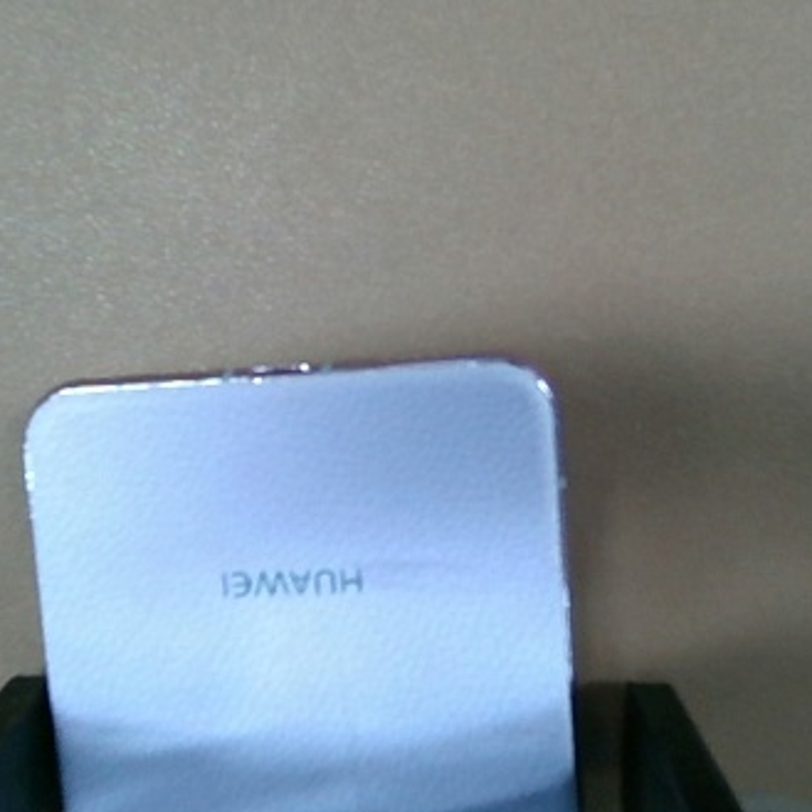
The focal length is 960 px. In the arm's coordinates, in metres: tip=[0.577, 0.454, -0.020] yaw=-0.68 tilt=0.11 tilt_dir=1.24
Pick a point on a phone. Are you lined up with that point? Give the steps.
Phone: at (307, 655)
Spot straight below the gripper: (353, 706)
Offset right in the image ≈ -0.003 m
Offset up in the image ≈ 0.018 m
Image right, in the arm's axes = (cos(yaw), sin(yaw)) = (cos(-0.68), sin(-0.68)) = (0.778, -0.629)
Image up, in the arm's axes = (-sin(yaw), cos(yaw)) = (0.629, 0.778)
Move = offset right × image right + offset up × image up = -0.003 × (0.778, -0.629) + 0.018 × (0.629, 0.778) = (0.009, 0.016) m
New position = tip + move = (0.577, 0.454) + (0.009, 0.016) = (0.586, 0.470) m
Distance to move = √(0.009² + 0.016²) = 0.018 m
Lined up (within 0.02 m)? 0.018 < 0.02, so yes
